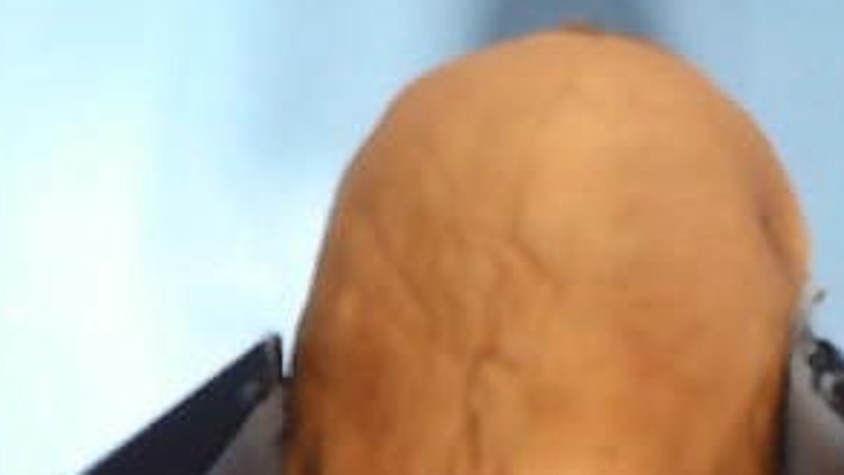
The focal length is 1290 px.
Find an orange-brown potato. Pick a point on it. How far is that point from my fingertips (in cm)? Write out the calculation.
Where the fingertips would meet: at (535, 370), depth ≈ 13.4 cm
Orange-brown potato: at (560, 280), depth ≈ 10.8 cm
Forward = object depth - fingertip depth = 10.8 - 13.4 = -2.6 cm
Right of the fingertips ≈ 0.2 cm
Down from the fingertips ≈ -1.2 cm
Straight-line distance = √(forward² + right² + down²) = √((-2.6)² + 0.2² + (-1.2)²) = 2.9 cm
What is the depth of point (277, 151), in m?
0.163
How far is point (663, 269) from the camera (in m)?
0.111
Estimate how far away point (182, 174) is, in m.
0.163
